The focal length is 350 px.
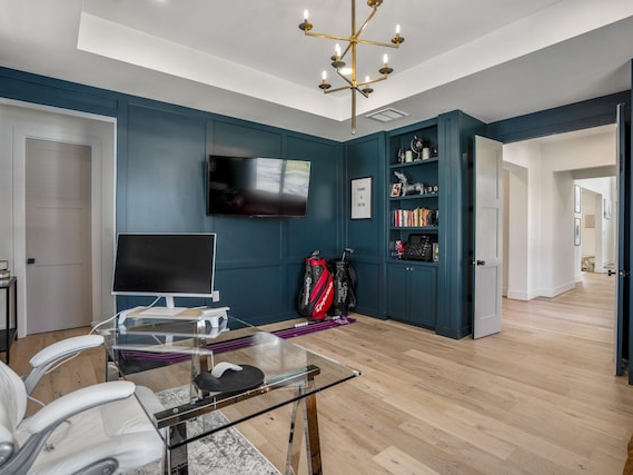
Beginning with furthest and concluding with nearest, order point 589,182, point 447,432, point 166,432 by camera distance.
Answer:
point 589,182 > point 447,432 > point 166,432

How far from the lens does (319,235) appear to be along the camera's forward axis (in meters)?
5.06

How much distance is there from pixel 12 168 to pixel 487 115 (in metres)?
5.22

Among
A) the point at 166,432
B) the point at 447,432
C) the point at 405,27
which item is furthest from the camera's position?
the point at 405,27

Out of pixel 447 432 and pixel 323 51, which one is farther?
pixel 323 51

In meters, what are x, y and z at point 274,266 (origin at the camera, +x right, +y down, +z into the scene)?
(-0.55, 0.37, 4.58)

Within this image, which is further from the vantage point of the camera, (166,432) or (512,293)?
(512,293)

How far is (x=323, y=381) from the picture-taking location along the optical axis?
5.50 feet

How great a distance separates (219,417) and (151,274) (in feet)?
4.90

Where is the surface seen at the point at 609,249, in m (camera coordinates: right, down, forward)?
(8.64, 0.36, 10.54)

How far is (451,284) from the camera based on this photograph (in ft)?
13.2

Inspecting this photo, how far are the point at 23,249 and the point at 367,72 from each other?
4.13 metres

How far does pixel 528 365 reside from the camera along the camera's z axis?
321 centimetres

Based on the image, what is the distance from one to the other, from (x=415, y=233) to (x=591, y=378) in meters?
2.34

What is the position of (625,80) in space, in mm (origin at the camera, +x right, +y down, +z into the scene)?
(2692, -1367, 3108)

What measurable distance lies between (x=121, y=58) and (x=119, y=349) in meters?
2.26

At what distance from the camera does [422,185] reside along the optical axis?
14.5 feet

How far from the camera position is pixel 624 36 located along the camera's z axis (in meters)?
2.45

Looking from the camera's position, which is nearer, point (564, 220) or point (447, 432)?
point (447, 432)

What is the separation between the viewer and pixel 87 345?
5.48 ft

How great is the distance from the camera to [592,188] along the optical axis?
951 cm

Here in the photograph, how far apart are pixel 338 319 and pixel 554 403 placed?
258cm

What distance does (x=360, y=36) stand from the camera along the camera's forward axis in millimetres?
3023
